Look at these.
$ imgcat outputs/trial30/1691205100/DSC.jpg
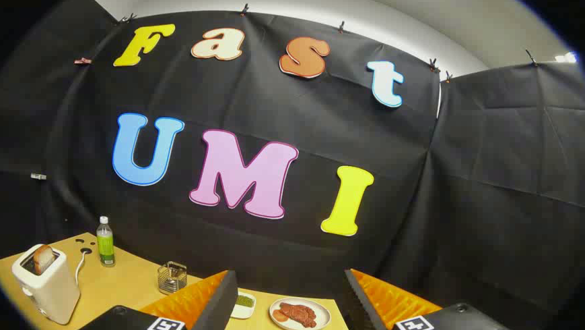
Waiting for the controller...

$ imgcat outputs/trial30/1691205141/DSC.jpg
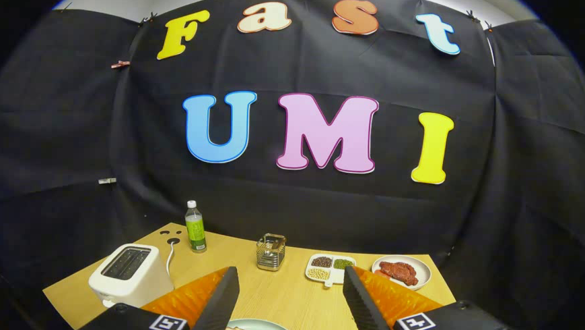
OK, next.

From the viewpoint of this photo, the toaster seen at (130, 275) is 29.2 cm away.
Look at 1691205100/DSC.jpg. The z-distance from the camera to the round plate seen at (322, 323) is 51.2 cm.
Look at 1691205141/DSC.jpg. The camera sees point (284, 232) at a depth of 83.2 cm.
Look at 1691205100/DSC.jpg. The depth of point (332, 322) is 53.1 cm.
